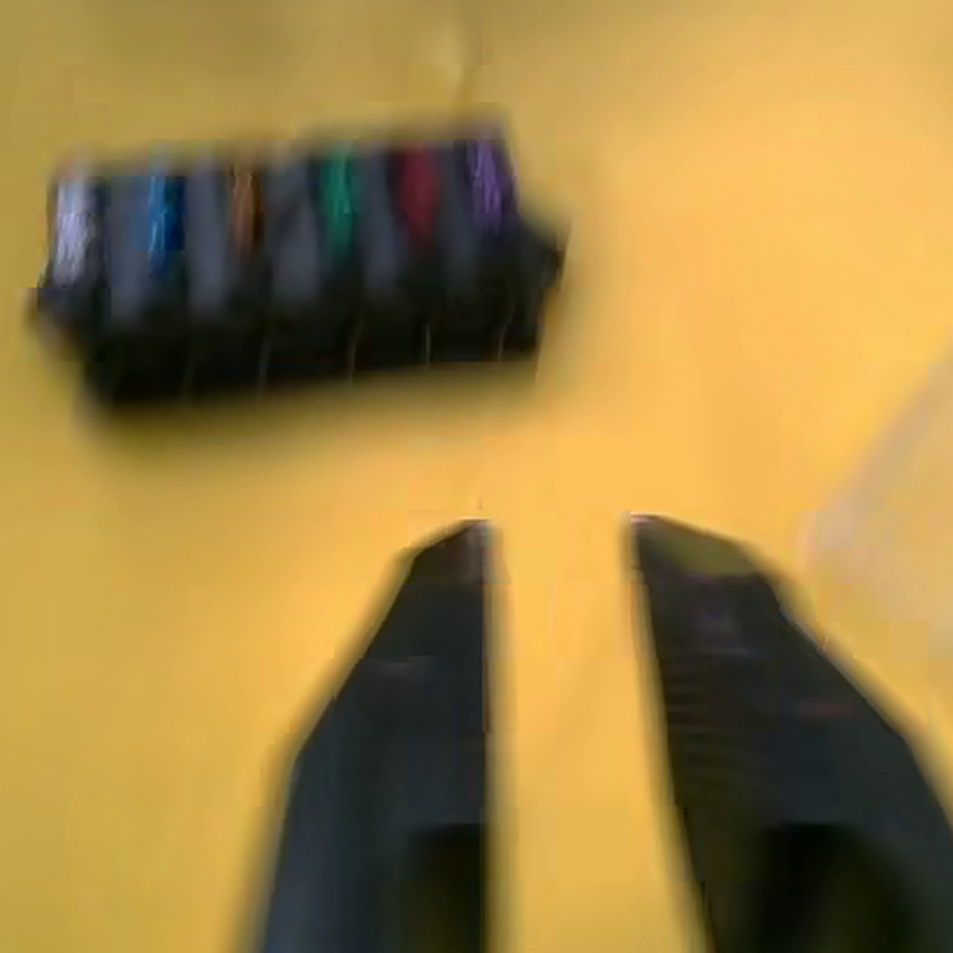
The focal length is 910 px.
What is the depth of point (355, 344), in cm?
19.9
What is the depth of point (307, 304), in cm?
18.9
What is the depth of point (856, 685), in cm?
6.9
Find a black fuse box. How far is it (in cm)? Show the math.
Pixel: (242, 270)
Endpoints: (36, 293), (554, 239)
Apparent size = sqrt((554 - 36)**2 + (293 - 239)**2) = 521 px
Real size ~ 10.9 cm
Distance from the camera = focal length * real size / apparent size = 910 * 10.9 / 521 = 19.0 cm
